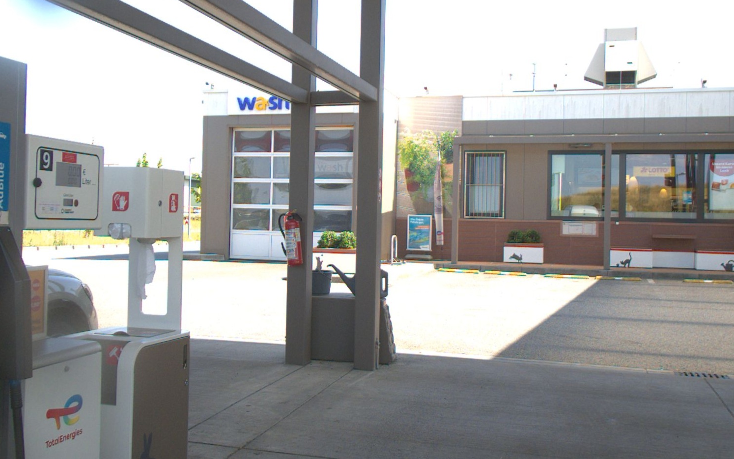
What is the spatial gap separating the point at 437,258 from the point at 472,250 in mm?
979

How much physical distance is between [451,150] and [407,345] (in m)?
13.5

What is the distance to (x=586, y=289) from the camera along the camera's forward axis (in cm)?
1587

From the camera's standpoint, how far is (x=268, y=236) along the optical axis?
2171 centimetres

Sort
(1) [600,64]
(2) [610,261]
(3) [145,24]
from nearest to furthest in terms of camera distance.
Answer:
(3) [145,24]
(2) [610,261]
(1) [600,64]

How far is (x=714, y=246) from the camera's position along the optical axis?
20149mm

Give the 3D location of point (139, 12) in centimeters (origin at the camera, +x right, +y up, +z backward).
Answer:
(-136, 124, -467)

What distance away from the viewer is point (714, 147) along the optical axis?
20.2m

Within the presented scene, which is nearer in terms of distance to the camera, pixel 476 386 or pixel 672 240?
pixel 476 386

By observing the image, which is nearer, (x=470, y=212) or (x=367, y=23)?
(x=367, y=23)

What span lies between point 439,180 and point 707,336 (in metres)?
11.9

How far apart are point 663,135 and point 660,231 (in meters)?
2.69

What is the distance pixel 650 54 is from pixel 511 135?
6013mm

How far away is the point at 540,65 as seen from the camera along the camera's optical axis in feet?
72.9

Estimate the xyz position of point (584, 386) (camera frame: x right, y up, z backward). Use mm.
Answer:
(1879, -1289, -6970)

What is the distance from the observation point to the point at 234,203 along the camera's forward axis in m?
22.0

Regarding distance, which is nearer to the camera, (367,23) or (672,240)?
(367,23)

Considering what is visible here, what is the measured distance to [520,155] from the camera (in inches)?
844

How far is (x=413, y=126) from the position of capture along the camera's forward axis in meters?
22.1

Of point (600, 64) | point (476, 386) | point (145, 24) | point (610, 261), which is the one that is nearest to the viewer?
point (145, 24)

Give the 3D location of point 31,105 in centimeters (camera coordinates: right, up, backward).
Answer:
(-129, 45, -299)

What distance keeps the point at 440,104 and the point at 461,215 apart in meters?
2.97

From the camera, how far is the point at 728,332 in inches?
419
